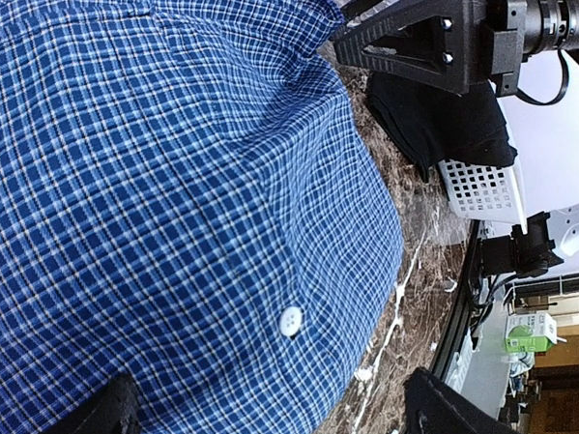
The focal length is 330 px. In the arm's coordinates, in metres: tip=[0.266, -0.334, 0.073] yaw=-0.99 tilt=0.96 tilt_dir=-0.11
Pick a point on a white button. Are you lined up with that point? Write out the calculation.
White button: pixel (290, 322)
Spot straight below the gripper: (223, 379)
Offset right in the image: about 0.031 m
Offset up in the image: about 0.020 m
Image right, in the arm's axes = (cos(yaw), sin(yaw)) = (cos(-0.99), sin(-0.99)) = (0.549, -0.836)
Image up, in the arm's axes = (-sin(yaw), cos(yaw)) = (0.836, 0.549)
Move = offset right * image right + offset up * image up = 0.031 * (0.549, -0.836) + 0.020 * (0.836, 0.549) = (0.034, -0.015) m
New position = tip + move = (0.266, -0.334) + (0.034, -0.015) = (0.300, -0.349) m
Distance to move = sqrt(0.034^2 + (-0.015)^2) = 0.037 m
Lined up (within 0.02 m)? 0.037 >= 0.02, so no
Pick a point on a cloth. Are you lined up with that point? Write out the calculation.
Cloth: pixel (434, 125)
Spot straight below the gripper: (223, 379)
Offset right in the image: about 0.289 m
Offset up in the image: about 0.221 m
Image right, in the arm's axes = (cos(yaw), sin(yaw)) = (cos(-0.99), sin(-0.99)) = (0.549, -0.836)
Image up, in the arm's axes = (-sin(yaw), cos(yaw)) = (0.836, 0.549)
Move = offset right * image right + offset up * image up = 0.289 * (0.549, -0.836) + 0.221 * (0.836, 0.549) = (0.343, -0.120) m
New position = tip + move = (0.266, -0.334) + (0.343, -0.120) = (0.609, -0.454) m
Distance to move = sqrt(0.343^2 + (-0.120)^2) = 0.363 m
Lined up (within 0.02 m)? 0.363 >= 0.02, so no
